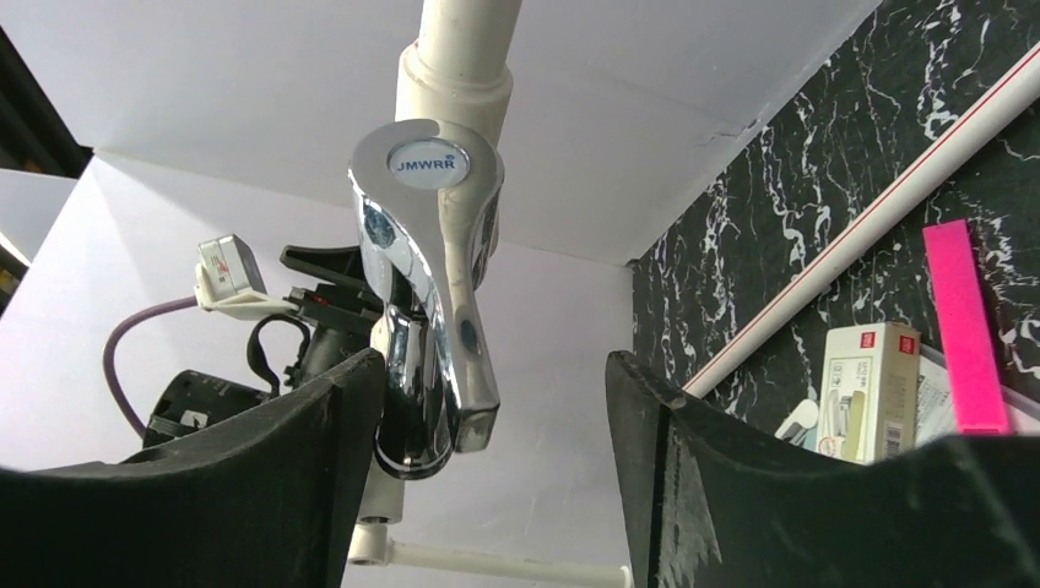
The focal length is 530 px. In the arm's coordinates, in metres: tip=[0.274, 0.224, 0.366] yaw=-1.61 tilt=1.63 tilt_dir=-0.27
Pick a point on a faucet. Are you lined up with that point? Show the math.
Faucet: pixel (438, 251)
Spot straight below the gripper: right of the image
Gap right in the image ≈ 0.026 m (as if seen from straight overhead; perspective puts the point's pixel left of the landing spot)
Gap up in the image ≈ 0.010 m
Image right, in the arm's axes = (cos(yaw), sin(yaw)) = (cos(-1.61), sin(-1.61)) = (-0.039, -0.999)
Image up, in the arm's axes = (-sin(yaw), cos(yaw)) = (0.999, -0.039)
Move = gap right × image right + gap up × image up = 0.026 × (-0.039, -0.999) + 0.010 × (0.999, -0.039) = (0.009, -0.026) m
New position = tip + move = (0.274, 0.224) + (0.009, -0.026) = (0.283, 0.198) m
Distance to move = √(0.009² + (-0.026)²) = 0.028 m
Lined up (within 0.02 m)? 0.028 ≥ 0.02, so no
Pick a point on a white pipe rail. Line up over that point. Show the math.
White pipe rail: pixel (1012, 92)
Spot straight below the gripper: right of the image
Gap right in the image ≈ 0.090 m (as if seen from straight overhead; perspective puts the point's pixel left of the landing spot)
Gap up in the image ≈ 0.246 m
Image right, in the arm's axes = (cos(yaw), sin(yaw)) = (cos(-1.61), sin(-1.61)) = (-0.039, -0.999)
Image up, in the arm's axes = (-sin(yaw), cos(yaw)) = (0.999, -0.039)
Move = gap right × image right + gap up × image up = 0.090 × (-0.039, -0.999) + 0.246 × (0.999, -0.039) = (0.242, -0.100) m
New position = tip + move = (0.274, 0.224) + (0.242, -0.100) = (0.516, 0.124) m
Distance to move = √(0.242² + (-0.100)²) = 0.262 m
Lined up to begin with (within 0.02 m)? 0.262 ≥ 0.02, so no
